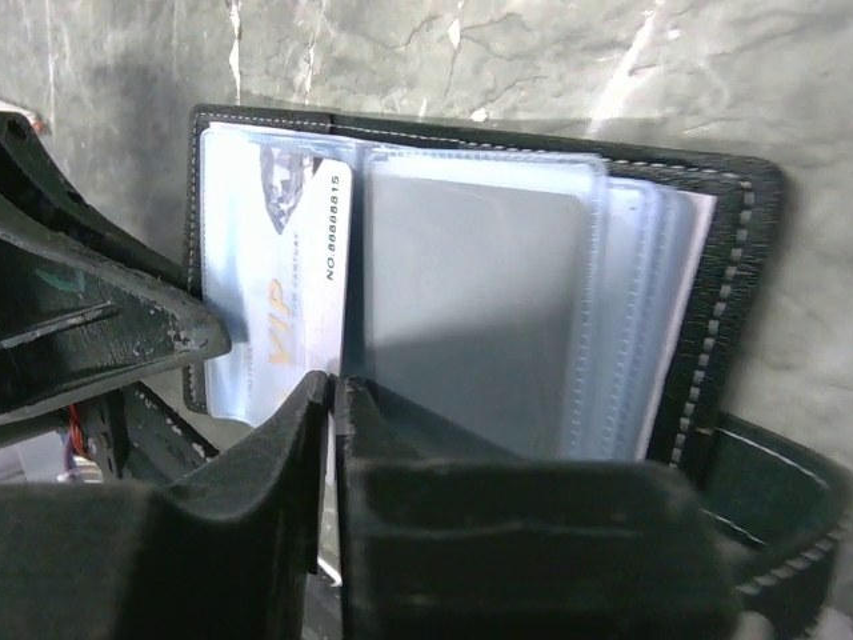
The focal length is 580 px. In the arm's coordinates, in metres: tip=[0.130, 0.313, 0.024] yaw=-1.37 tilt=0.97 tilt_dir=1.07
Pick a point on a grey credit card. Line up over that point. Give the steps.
Grey credit card: pixel (473, 247)
Spot straight below the gripper: (334, 389)
Error right in the picture: about 0.035 m
Error up in the picture: about 0.041 m
Picture right, in the arm's axes = (cos(yaw), sin(yaw)) = (cos(-1.37), sin(-1.37)) = (0.199, -0.980)
Picture up, in the arm's axes = (-sin(yaw), cos(yaw)) = (0.980, 0.199)
Move = error right * picture right + error up * picture up = 0.035 * (0.199, -0.980) + 0.041 * (0.980, 0.199) = (0.047, -0.026) m
Target = tip + move = (0.130, 0.313) + (0.047, -0.026) = (0.177, 0.287) m
Distance to move = sqrt(0.047^2 + (-0.026)^2) = 0.054 m
Lined up already (within 0.02 m)? 0.054 >= 0.02, so no
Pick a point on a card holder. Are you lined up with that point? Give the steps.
Card holder: pixel (744, 180)
Spot straight below the gripper: (334, 389)
Error right in the picture: about 0.079 m
Error up in the picture: about 0.056 m
Picture right, in the arm's axes = (cos(yaw), sin(yaw)) = (cos(-1.37), sin(-1.37)) = (0.199, -0.980)
Picture up, in the arm's axes = (-sin(yaw), cos(yaw)) = (0.980, 0.199)
Move = error right * picture right + error up * picture up = 0.079 * (0.199, -0.980) + 0.056 * (0.980, 0.199) = (0.071, -0.066) m
Target = tip + move = (0.130, 0.313) + (0.071, -0.066) = (0.201, 0.247) m
Distance to move = sqrt(0.071^2 + (-0.066)^2) = 0.097 m
Lined up (within 0.02 m)? 0.097 >= 0.02, so no
